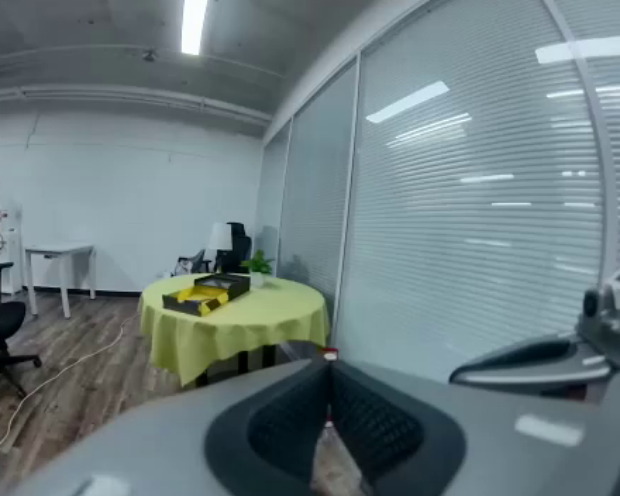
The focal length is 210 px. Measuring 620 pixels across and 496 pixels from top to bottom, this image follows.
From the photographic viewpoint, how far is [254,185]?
10.904ft

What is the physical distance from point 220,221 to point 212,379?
236.0 centimetres

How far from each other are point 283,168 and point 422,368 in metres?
2.184

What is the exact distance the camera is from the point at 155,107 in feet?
8.237

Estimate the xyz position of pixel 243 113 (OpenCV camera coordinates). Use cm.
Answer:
(-96.4, -191.8, 268.6)

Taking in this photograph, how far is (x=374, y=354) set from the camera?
94.8 centimetres

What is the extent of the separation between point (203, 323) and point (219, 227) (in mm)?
790

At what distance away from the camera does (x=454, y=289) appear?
0.640 m

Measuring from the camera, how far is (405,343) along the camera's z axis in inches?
31.49

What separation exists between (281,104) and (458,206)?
2784 millimetres

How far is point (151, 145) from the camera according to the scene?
8.422 ft

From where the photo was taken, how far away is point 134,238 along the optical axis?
2.578m

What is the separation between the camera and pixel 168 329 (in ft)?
2.347

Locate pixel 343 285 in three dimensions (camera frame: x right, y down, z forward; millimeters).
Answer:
(191, 217, 1204)

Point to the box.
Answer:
(203, 296)

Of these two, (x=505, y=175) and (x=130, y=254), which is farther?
(x=130, y=254)

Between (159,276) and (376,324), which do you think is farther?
(159,276)

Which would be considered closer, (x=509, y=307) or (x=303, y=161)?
(x=509, y=307)
